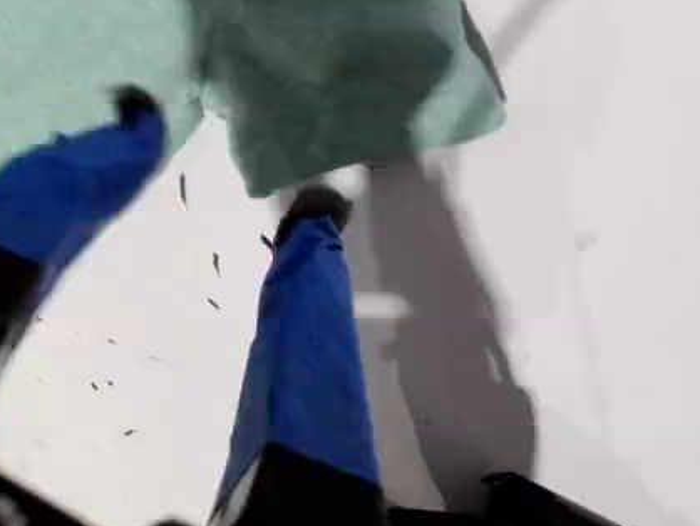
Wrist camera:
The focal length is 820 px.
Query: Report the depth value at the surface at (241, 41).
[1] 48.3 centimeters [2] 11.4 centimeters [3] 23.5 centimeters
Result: 3
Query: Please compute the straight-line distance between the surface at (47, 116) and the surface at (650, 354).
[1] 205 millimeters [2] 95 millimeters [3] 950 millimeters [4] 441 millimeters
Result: 1
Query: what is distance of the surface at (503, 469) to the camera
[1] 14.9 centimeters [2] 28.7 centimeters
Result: 2
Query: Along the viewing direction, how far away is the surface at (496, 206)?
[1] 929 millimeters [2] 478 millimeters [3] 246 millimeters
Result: 3
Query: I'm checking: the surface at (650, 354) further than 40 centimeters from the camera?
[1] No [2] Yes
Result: 1
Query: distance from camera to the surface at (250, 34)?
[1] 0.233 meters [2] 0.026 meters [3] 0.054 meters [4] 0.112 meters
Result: 1
